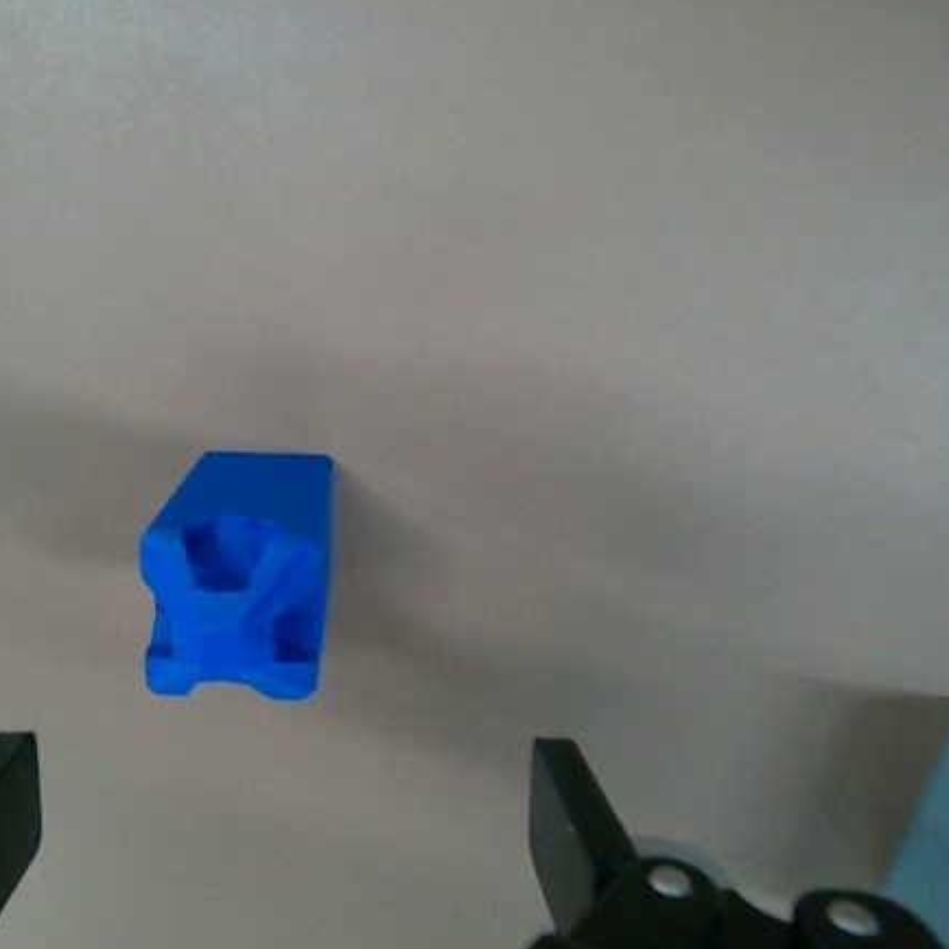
**How far must I translate sideways so my jaws align with the small bright-blue plastic block near (239, 545) in inches? Answer in a sentence.**
I'd say 0.8 inches to the left.

**find the forward offset of the small bright-blue plastic block near (239, 545) from the fingertips along the tool axis
Use inches. Tell me briefly.**
About 2.6 inches, forward only.

**wrist view, fingers at the small bright-blue plastic block near (239, 545), up or down? Tell me briefly.**
Up.

